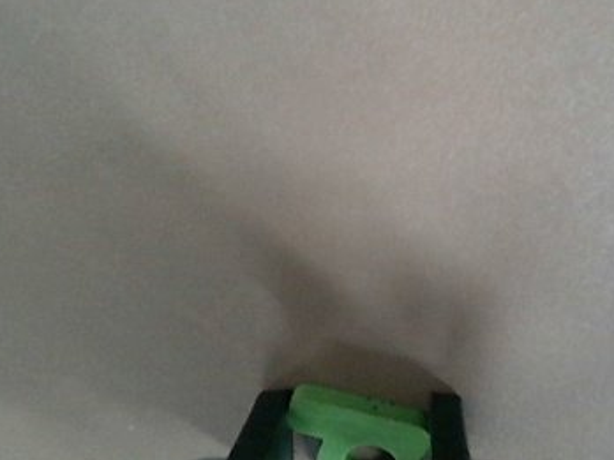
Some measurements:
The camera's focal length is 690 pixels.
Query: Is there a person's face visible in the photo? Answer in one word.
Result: No
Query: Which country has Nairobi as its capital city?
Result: Kenya
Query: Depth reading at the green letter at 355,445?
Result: 15.0 cm
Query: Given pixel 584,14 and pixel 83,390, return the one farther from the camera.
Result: pixel 83,390
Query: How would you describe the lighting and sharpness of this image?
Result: Dim, with soft shadows and slight blur
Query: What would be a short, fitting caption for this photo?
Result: Green piece between black gripper fingers
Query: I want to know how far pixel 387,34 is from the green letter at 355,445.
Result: 8.7 cm
